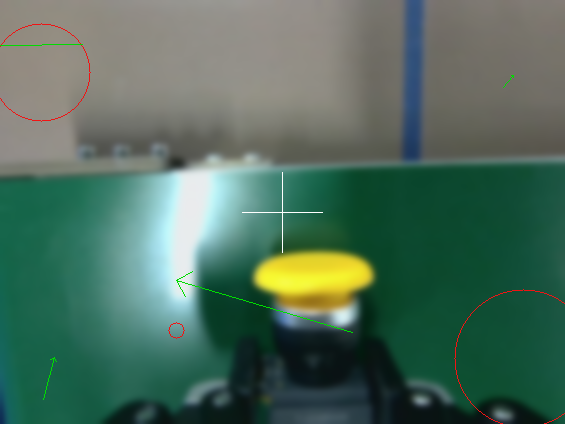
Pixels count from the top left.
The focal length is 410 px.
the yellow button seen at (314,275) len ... 4 cm.
